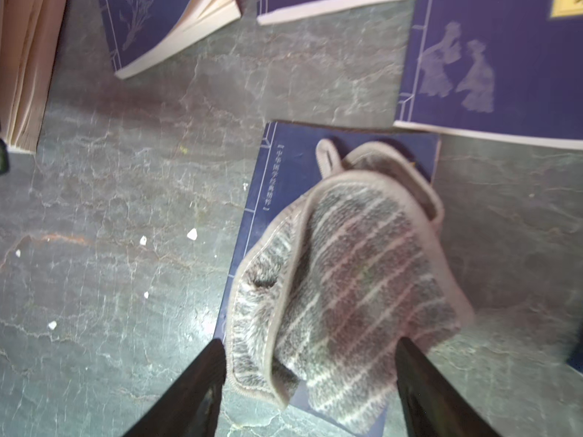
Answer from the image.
Can you measure the blue book at (x=288, y=168) to the grey cloth at (x=342, y=283)?
=> Straight line: 3.7 inches.
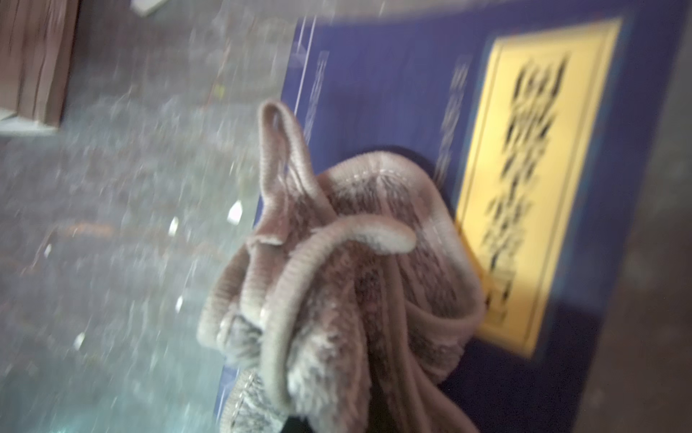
Can you measure the yellow title label at (x=539, y=180) to the surface at (x=222, y=103)?
=> Straight line: 6.3 inches.
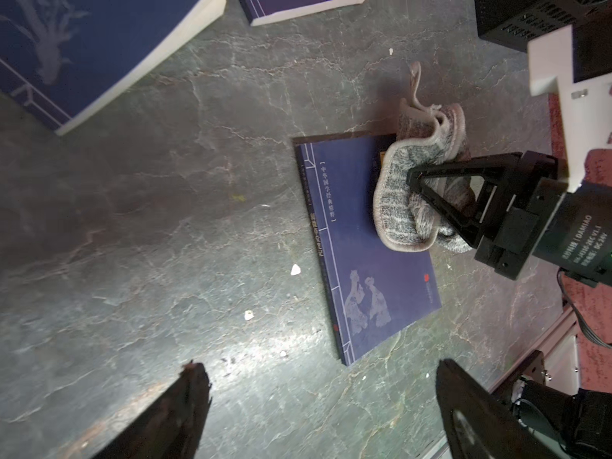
Can you measure the book at (x=372, y=258) to the bunched grey cloth at (x=396, y=203)?
=> Straight line: 2.1 inches.
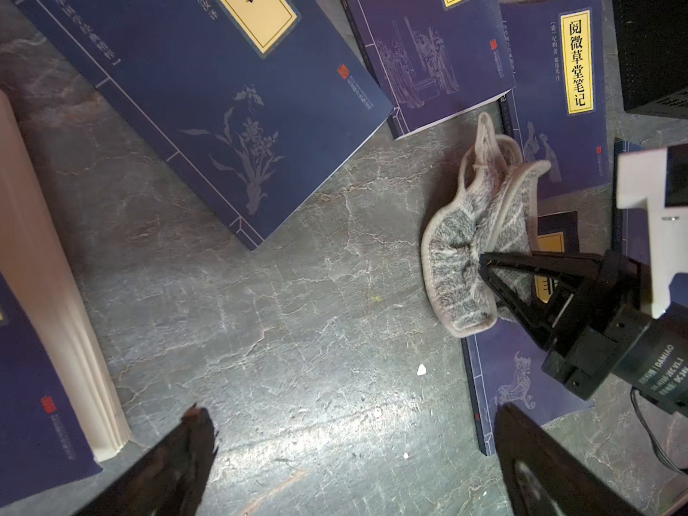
Can you measure the grey striped cloth at (x=459, y=263) to the beast drawing at (x=520, y=379)?
=> Straight line: 5.0 inches.
